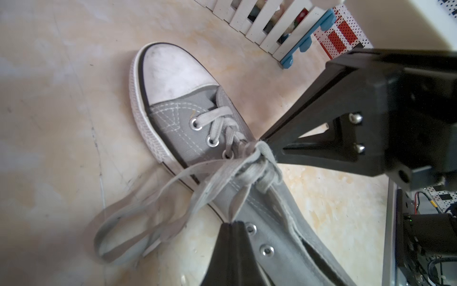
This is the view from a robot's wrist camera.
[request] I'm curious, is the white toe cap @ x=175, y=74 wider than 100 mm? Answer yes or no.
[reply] no
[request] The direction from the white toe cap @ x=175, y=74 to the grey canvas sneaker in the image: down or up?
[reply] down
